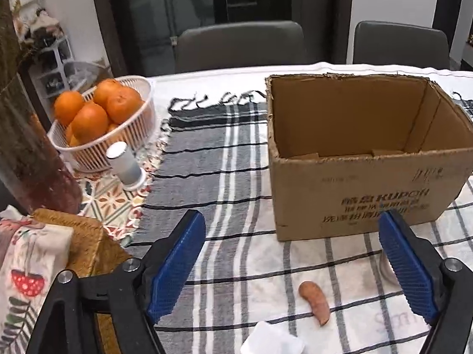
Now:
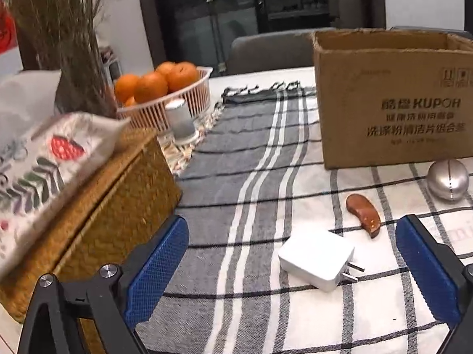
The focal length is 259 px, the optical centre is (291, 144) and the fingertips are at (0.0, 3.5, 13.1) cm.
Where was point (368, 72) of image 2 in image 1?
[329, 179]
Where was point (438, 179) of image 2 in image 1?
[389, 268]
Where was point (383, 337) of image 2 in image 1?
out of view
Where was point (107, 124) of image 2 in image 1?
[55, 241]
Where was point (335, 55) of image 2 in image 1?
[293, 166]
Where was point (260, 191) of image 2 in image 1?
[214, 268]
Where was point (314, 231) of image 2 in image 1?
[269, 322]
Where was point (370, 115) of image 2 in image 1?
[328, 208]
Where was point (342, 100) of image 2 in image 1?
[299, 199]
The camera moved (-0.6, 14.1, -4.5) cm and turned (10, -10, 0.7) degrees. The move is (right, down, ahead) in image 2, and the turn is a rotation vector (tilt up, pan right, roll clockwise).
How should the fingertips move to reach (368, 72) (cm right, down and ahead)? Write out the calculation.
Match in image 1: (329, 179)
Lens distortion: small
Corrected for the turn = (329, 179) rotated by (-10, 10, -0.7) degrees = (380, 229)
Disparity in y = 229 - 72 = 157 px
Pixels from centre = 229 - 144 = 85 px
Depth = (focal length * move down - pixels from centre * move ahead) / disparity = (259 * 14.1 - 85 * (-4.5)) / 157 = (3651.9 - (-382.5)) / 157 = 4034.4 / 157 = 25.7 cm
Right of the camera ≈ 8.0 cm
Down from the camera ≈ -7.6 cm
Offset = (right, down, depth) - fingertips = (8.0, -7.6, 25.7) - (0.0, 3.5, 13.1) = (8.0, -11.1, 12.6) cm
Between the fingers? no
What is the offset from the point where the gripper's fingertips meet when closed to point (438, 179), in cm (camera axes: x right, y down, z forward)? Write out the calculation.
Match in image 1: (389, 268)
Lens distortion: too large to triangulate
Depth by eye ≈ 24.8 cm
Right of the camera ≈ 16.0 cm
Down from the camera ≈ 3.8 cm
Offset = (right, down, depth) - fingertips = (16.0, 3.8, 24.8) - (0.0, 3.5, 13.1) = (16.0, 0.3, 11.7) cm
Between the fingers? no
